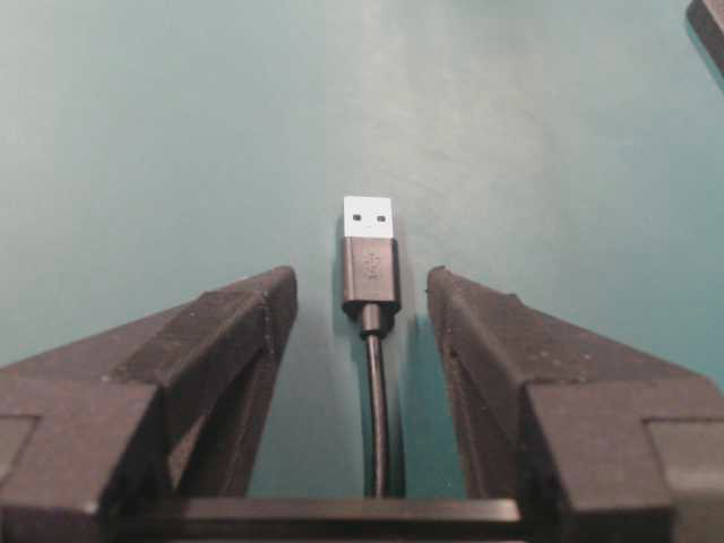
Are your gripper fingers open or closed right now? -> Open
Let me know the depth of pixel (691, 341). Round it. Use a full sentence. -> From the lens, pixel (691, 341) is about 15cm away.
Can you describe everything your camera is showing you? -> I see a black USB cable with a silver metal tip lying on a plain teal surface, with its connector pointing away from me. My two dark gripper fingers reach in from the lower left and lower right, on either side of the cable. Part of a dark object also shows at the top right corner.
How far is pixel (417, 403) from me, looking through this camera? Round it. Use a full sentence. -> Seen from the camera, pixel (417, 403) lies at a depth of 14cm.
The USB at pixel (369, 267) — depth? Round it. Use a full sentence. -> Along the camera's viewing axis, the USB at pixel (369, 267) is 16cm out.
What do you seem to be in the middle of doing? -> Picking up a USB cable
